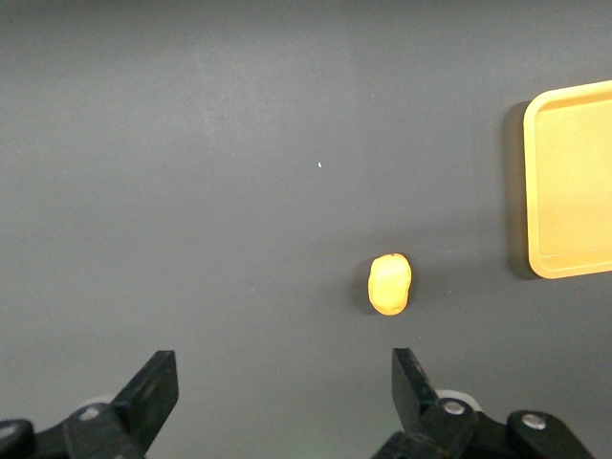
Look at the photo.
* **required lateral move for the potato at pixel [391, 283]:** Right
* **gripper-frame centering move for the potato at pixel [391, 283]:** Right: 125 millimetres / down: 39 millimetres
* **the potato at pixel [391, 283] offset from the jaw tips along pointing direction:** 354 millimetres
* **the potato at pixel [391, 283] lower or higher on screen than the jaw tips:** Higher
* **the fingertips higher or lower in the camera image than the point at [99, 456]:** Higher
